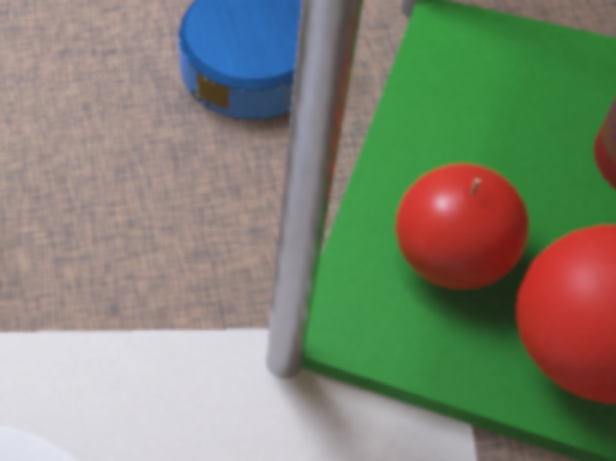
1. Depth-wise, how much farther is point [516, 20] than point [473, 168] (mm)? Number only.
126
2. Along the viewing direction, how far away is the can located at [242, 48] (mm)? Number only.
609
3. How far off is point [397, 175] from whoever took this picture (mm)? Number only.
595
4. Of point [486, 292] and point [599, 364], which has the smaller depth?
point [599, 364]
